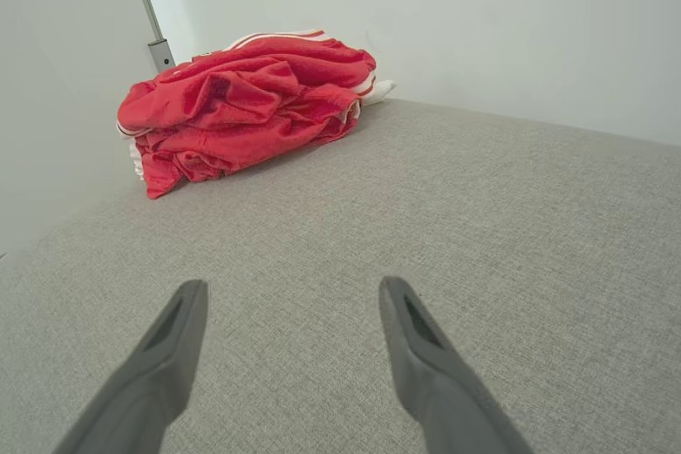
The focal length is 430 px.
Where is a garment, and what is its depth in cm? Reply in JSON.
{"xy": [248, 104], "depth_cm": 35.9}
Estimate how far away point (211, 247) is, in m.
0.319
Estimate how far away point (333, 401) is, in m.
0.198
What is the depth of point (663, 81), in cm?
44.1
